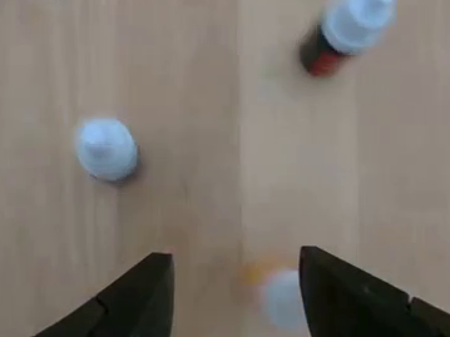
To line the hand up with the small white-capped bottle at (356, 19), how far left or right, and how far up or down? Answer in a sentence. Jog 1.5 inches right and 2.4 inches up.
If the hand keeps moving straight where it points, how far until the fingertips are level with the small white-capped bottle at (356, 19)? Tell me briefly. 1.5 inches ahead.
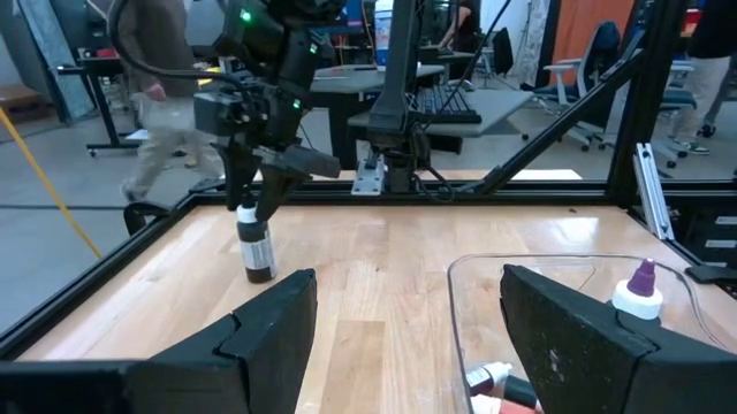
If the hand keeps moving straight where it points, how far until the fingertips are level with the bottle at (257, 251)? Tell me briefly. 11.6 inches ahead.
